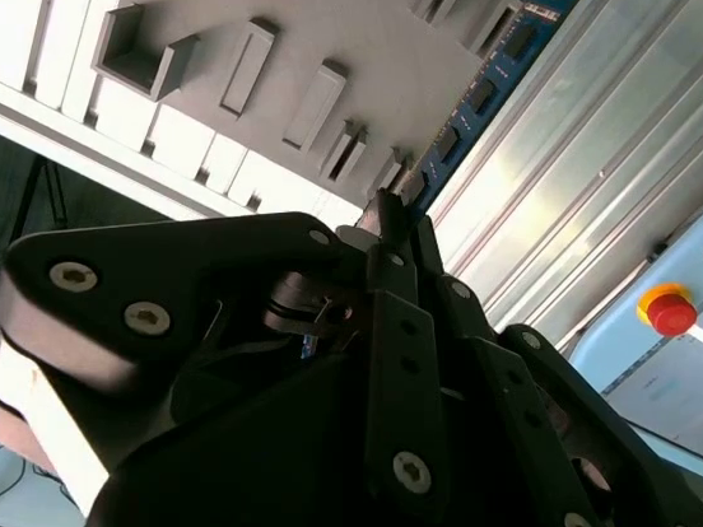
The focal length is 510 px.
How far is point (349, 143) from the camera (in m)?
0.319
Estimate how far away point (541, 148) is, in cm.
33.5
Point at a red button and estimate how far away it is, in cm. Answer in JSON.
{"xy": [670, 312], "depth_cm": 34.1}
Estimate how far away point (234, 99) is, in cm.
30.8
